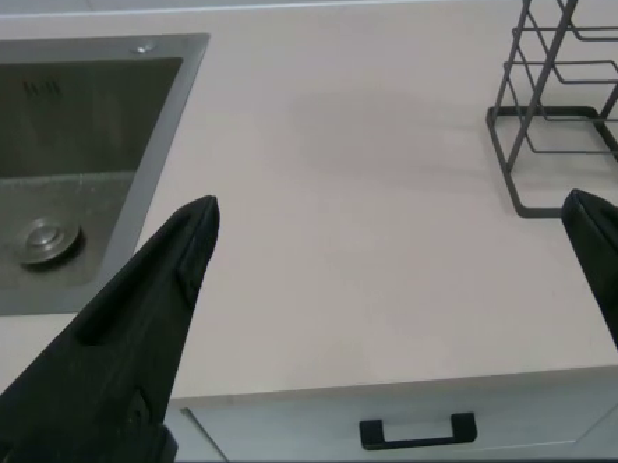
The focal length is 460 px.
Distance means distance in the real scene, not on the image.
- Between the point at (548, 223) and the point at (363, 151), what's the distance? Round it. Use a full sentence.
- The Euclidean distance from the point at (548, 223) to the point at (363, 151) measures 0.18 m.
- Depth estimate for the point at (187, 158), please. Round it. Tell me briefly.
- The camera depth at the point at (187, 158) is 0.44 m.
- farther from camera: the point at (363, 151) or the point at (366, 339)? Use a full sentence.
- In terms of distance to the camera, between the point at (363, 151) and the point at (366, 339) the larger belongs to the point at (363, 151).
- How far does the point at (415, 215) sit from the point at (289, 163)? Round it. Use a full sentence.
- The point at (289, 163) and the point at (415, 215) are 0.13 m apart.
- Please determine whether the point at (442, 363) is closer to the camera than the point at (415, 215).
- yes
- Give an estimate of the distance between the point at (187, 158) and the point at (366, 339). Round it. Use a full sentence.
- Between the point at (187, 158) and the point at (366, 339), the distance is 0.25 m.
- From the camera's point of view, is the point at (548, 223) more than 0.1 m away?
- yes
